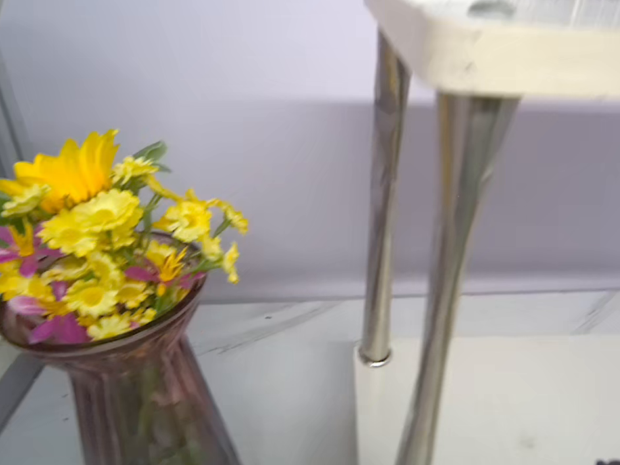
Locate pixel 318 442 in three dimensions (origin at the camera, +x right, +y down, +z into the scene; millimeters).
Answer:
(10, 178, 403)

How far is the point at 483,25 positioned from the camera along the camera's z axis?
0.307 feet

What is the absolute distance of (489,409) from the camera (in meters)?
0.34

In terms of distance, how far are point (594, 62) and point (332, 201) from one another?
45.1 cm

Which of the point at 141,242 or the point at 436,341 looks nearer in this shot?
the point at 436,341

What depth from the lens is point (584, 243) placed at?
0.55 meters

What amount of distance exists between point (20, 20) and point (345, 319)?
434 millimetres

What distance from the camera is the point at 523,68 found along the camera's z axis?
0.10 meters

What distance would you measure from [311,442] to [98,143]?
29.3 centimetres

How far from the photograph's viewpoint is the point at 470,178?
0.397ft

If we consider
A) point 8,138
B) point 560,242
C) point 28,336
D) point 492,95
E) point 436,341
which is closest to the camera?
point 492,95

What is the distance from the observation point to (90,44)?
48.1 cm

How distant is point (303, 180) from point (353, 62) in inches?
5.49

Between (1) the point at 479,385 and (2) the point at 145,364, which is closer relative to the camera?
(2) the point at 145,364

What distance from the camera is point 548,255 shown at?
0.56 metres

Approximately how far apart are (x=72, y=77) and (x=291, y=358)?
35.2cm

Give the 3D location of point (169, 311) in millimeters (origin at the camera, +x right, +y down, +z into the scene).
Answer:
(-67, 37, 233)

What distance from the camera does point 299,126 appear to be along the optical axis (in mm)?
505

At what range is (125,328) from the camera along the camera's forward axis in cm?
22.8

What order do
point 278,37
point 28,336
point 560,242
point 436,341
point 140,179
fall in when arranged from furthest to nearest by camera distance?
point 560,242 → point 278,37 → point 140,179 → point 28,336 → point 436,341

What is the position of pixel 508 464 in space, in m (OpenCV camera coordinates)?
(0.145, 0.158, 0.302)

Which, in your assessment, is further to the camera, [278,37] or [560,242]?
[560,242]

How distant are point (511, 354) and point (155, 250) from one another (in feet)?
1.04
